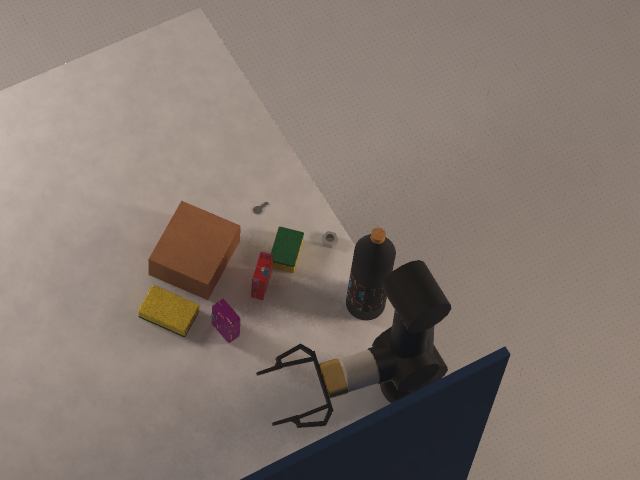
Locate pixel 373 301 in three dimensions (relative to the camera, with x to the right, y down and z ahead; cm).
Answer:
(11.5, 13.3, 412.2)

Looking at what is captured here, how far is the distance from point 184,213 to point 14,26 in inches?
53.55

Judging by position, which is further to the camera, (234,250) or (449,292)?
(449,292)

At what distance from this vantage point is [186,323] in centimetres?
413.5

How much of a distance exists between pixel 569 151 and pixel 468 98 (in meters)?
0.318

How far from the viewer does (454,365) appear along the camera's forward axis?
491.4 cm

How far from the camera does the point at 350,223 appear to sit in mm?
5099

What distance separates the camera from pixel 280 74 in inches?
209.31

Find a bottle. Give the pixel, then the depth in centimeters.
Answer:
(370, 275), 401.8 centimeters

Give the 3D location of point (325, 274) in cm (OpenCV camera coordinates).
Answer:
(1.2, 7.7, 424.9)

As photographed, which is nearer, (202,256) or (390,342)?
(390,342)

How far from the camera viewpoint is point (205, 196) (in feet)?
14.193

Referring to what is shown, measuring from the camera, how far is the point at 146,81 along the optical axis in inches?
175.85

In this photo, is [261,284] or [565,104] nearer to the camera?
[261,284]

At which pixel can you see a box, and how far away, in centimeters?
(225,320), 408.0 centimeters

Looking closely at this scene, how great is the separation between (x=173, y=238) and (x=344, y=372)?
59.4cm

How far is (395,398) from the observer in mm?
4076

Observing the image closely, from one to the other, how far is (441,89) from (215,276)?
4.530 ft

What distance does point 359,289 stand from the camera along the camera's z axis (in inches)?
160.93
